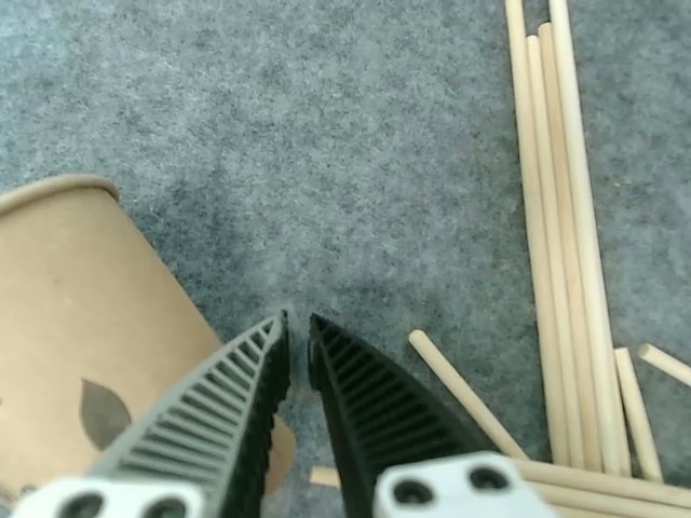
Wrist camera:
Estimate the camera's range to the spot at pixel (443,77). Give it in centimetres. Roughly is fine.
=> 18 cm
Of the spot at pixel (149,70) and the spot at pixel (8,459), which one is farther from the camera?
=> the spot at pixel (149,70)
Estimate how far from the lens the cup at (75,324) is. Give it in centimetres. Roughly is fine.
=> 10 cm
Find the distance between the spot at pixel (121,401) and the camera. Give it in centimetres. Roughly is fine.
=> 10 cm
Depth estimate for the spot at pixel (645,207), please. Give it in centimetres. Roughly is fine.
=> 18 cm
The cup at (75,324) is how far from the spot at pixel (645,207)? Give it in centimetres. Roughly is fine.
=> 18 cm
